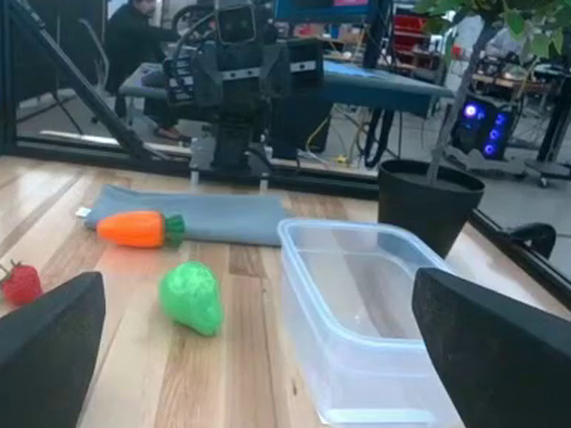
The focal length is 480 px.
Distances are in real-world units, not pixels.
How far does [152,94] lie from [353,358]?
2.933ft

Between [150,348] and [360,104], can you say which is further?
[360,104]

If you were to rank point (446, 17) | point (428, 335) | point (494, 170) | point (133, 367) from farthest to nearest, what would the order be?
point (494, 170) > point (446, 17) > point (133, 367) > point (428, 335)

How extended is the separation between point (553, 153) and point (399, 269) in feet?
17.173

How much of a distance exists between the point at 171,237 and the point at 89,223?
0.100 m

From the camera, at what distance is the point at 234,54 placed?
1.818 feet

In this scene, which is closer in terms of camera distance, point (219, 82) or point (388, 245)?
point (388, 245)

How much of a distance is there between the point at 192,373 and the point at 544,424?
0.988ft

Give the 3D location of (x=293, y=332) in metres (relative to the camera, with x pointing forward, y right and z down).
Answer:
(0.410, 0.005, 0.098)

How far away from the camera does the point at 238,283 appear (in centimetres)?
47.7

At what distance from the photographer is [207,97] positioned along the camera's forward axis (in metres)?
0.561

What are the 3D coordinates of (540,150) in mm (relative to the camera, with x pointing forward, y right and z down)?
(5093, 2447, -621)

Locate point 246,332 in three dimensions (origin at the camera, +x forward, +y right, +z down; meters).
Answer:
(0.407, -0.035, 0.099)

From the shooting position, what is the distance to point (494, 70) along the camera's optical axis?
5.128 m

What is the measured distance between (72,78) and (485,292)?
70.2 centimetres

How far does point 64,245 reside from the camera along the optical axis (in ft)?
1.571

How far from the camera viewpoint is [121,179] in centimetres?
69.4

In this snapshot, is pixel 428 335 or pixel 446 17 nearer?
pixel 428 335

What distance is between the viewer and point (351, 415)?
0.324 meters

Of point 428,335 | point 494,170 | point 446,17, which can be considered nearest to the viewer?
point 428,335

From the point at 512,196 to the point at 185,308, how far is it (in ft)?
14.453

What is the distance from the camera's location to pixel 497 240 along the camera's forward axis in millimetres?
695

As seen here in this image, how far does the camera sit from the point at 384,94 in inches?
47.35
